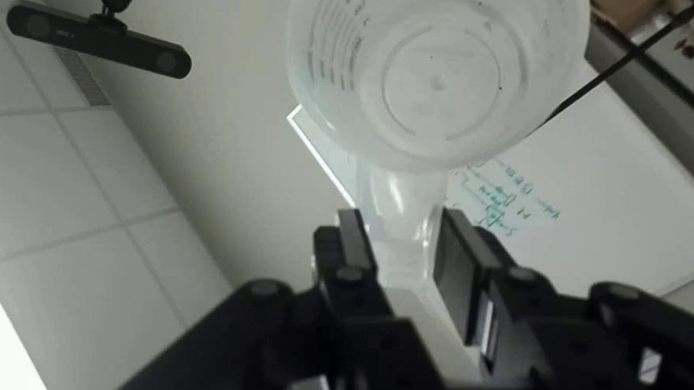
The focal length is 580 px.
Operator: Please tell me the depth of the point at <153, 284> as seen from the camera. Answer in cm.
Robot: 253.1 cm.
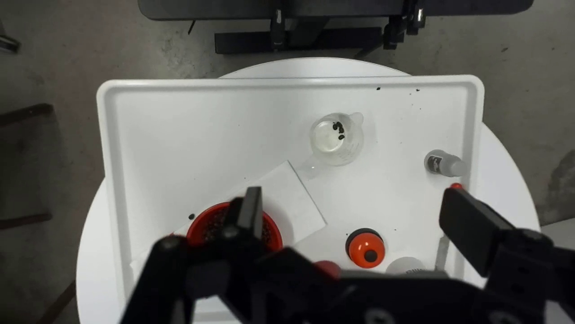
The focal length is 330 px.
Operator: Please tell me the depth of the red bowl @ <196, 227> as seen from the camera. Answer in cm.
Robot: 57.8 cm.
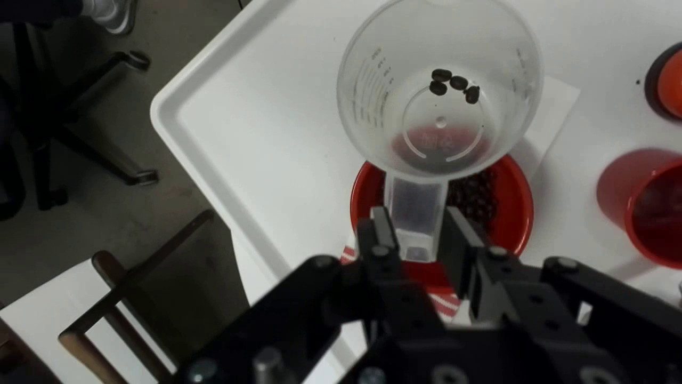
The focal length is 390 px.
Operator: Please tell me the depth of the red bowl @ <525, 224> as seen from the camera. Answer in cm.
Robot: 38.3 cm.
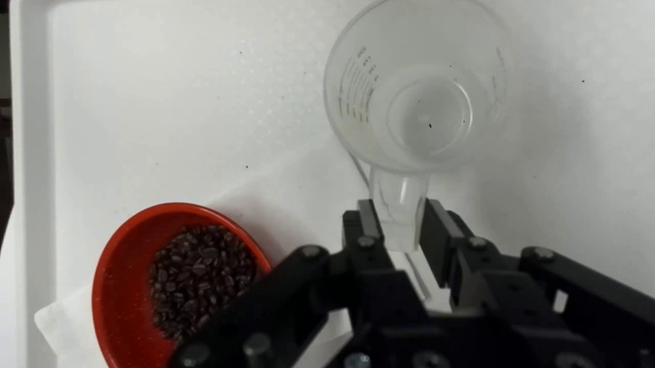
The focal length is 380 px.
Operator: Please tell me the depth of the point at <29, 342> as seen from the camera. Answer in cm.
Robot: 38.5 cm.
